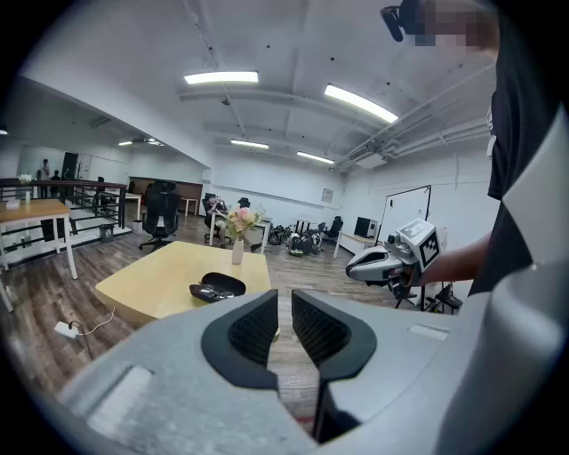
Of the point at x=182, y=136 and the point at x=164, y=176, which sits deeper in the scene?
In this photo, of the point at x=182, y=136 and the point at x=164, y=176, the more distant one is the point at x=164, y=176.
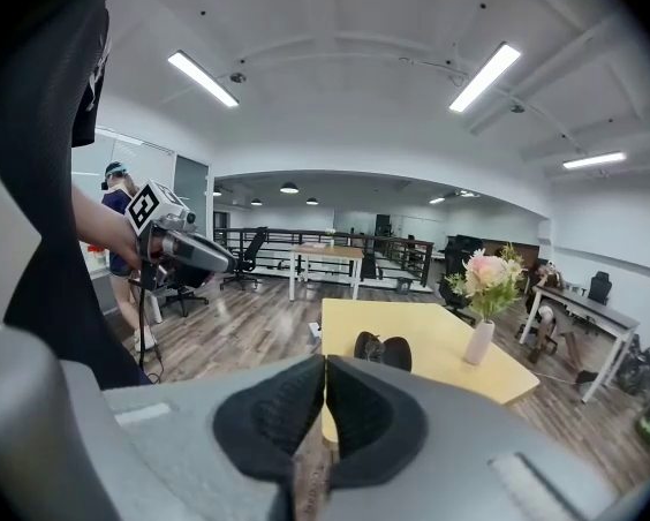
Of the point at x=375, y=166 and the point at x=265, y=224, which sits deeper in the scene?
In this photo, of the point at x=375, y=166 and the point at x=265, y=224, the more distant one is the point at x=265, y=224.
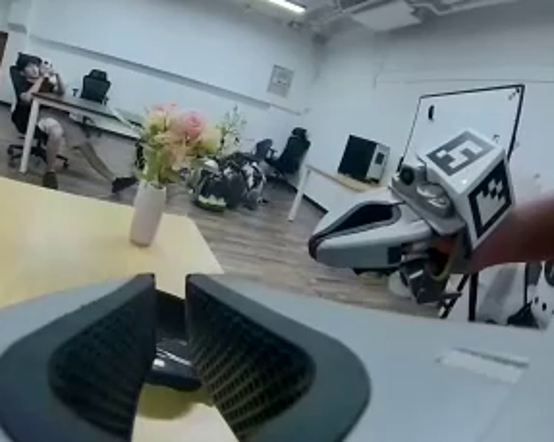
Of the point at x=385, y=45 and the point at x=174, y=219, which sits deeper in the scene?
In this photo, of the point at x=385, y=45 and the point at x=174, y=219, the more distant one is the point at x=385, y=45.
